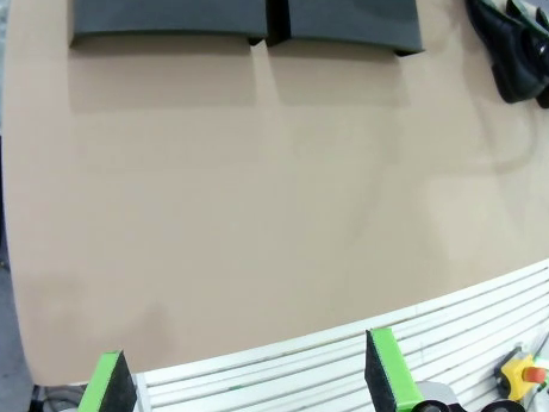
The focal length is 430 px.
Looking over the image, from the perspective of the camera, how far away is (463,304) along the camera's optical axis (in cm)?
77.8

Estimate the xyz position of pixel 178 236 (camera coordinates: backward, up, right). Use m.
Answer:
(-0.450, -0.032, -0.102)

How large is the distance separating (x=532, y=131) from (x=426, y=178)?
35.4cm

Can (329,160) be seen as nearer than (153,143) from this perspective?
No

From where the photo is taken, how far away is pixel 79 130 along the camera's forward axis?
42.7 cm

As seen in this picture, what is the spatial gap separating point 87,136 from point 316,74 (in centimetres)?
30.4

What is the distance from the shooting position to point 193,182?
1.534ft

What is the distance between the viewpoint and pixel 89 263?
40.8 cm

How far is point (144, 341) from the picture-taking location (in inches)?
16.36

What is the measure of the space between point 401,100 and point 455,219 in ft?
0.639

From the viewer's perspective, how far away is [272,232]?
49.4 centimetres

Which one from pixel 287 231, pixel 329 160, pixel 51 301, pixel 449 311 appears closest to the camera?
pixel 51 301

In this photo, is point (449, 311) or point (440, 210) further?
point (449, 311)

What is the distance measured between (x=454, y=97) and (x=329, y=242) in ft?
1.176

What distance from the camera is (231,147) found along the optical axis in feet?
1.617

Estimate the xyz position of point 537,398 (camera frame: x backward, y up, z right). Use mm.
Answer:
(-803, -433, 623)

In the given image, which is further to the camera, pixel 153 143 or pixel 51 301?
pixel 153 143

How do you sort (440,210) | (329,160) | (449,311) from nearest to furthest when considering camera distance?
(329,160) < (440,210) < (449,311)

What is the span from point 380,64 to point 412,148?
0.436 feet

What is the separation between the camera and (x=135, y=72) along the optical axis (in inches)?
18.19

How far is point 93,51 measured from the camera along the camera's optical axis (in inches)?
17.57

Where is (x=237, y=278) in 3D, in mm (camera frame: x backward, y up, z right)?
(-468, -79, -40)

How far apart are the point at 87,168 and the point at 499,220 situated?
626mm
